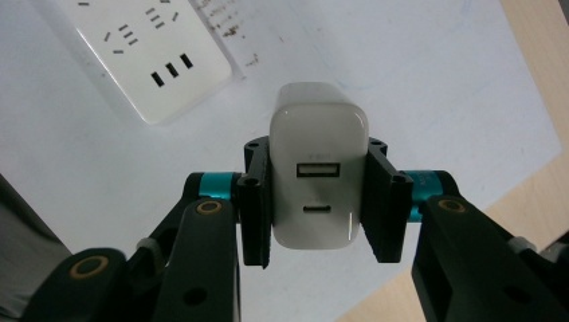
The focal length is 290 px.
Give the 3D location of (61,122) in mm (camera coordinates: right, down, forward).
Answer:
(-198, -34, 257)

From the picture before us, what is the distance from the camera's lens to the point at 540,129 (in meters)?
0.34

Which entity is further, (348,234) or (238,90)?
(238,90)

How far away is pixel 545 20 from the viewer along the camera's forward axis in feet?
1.07

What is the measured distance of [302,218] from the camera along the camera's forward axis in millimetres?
107

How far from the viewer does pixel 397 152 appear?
0.31 meters

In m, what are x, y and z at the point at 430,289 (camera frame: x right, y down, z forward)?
(0.035, 0.031, 0.070)

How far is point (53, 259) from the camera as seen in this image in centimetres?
26.8

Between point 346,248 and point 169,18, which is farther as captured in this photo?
point 346,248

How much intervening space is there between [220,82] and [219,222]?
0.20 metres

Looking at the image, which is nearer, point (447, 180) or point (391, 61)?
point (447, 180)

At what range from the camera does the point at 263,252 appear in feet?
0.30

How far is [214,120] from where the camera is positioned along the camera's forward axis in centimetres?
27.7

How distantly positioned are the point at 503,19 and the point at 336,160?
13.66 inches

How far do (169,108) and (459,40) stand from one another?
0.30 meters

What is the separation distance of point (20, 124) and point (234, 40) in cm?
20.0

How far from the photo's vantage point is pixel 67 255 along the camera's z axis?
0.27 meters

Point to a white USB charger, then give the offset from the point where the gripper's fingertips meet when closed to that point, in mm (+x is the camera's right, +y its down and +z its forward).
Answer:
(318,167), offset (3, -4, -14)
